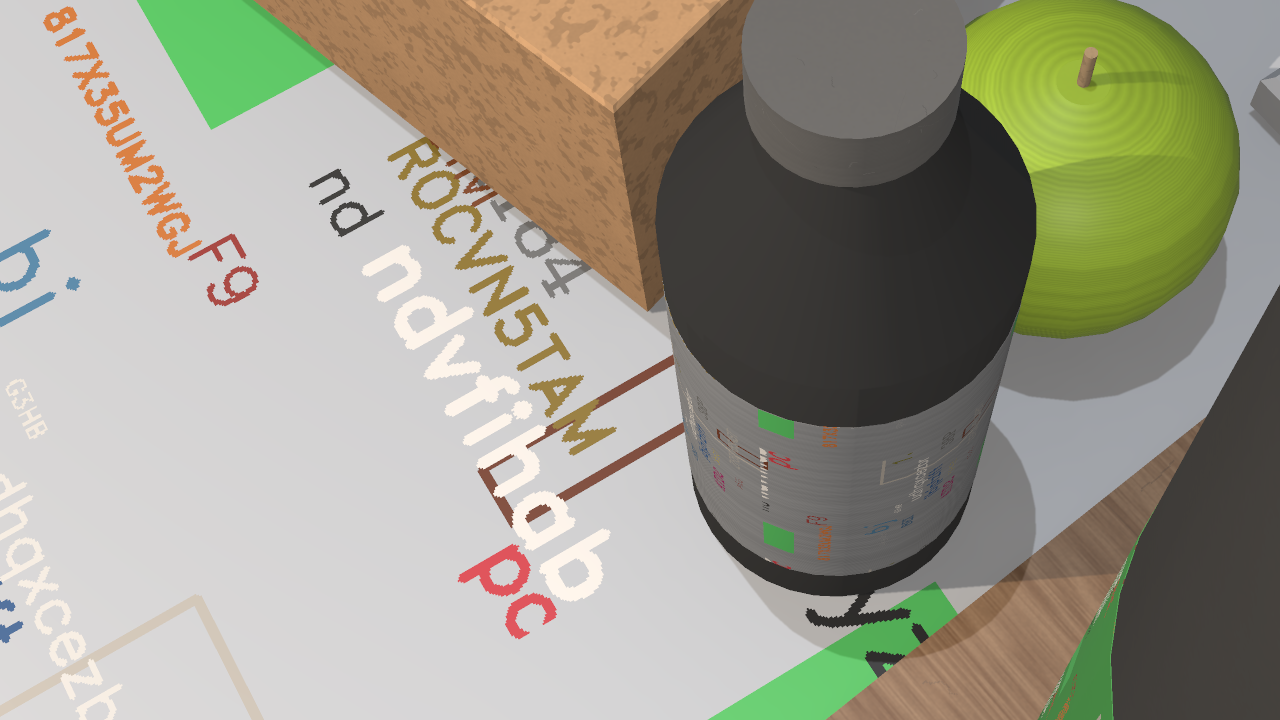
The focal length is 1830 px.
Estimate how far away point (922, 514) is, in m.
0.344
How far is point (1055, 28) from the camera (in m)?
0.356
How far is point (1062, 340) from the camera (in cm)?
39.8
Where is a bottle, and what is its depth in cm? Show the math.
Pixel: (842, 290)
Edge pixels: (665, 298), (1021, 298)
Size in the image = 1021 - 665 = 356 px
Real size ~ 5.5 cm
Depth = focal length * real size / size in the image = 1830 * 5.5 / 356 = 28.3 cm
